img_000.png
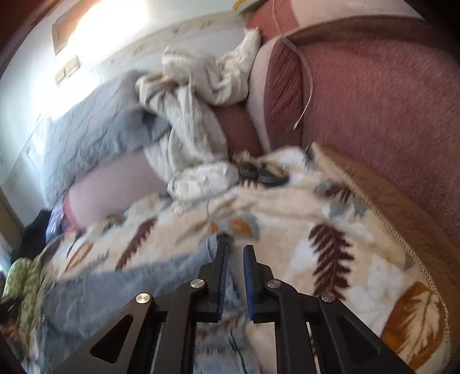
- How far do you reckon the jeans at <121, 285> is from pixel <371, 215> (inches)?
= 17.6
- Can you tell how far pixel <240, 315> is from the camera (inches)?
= 7.6
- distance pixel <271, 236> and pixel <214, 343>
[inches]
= 7.1
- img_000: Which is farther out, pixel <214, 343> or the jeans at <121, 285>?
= jeans at <121, 285>
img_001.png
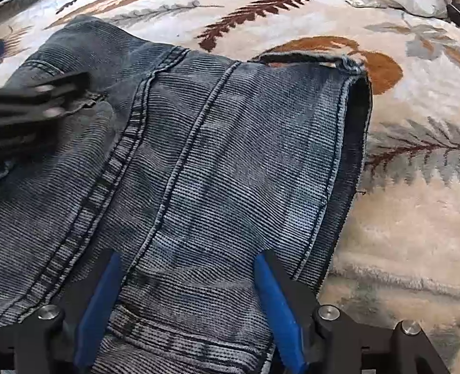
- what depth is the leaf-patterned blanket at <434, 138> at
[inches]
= 7.0
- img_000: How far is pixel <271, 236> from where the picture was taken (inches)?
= 10.8
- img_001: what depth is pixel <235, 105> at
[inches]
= 5.3
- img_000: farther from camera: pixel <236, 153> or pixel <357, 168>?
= pixel <236, 153>
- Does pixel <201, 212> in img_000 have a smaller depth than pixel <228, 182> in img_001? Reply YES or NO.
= NO
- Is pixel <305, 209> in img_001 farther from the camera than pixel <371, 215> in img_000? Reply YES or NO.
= NO
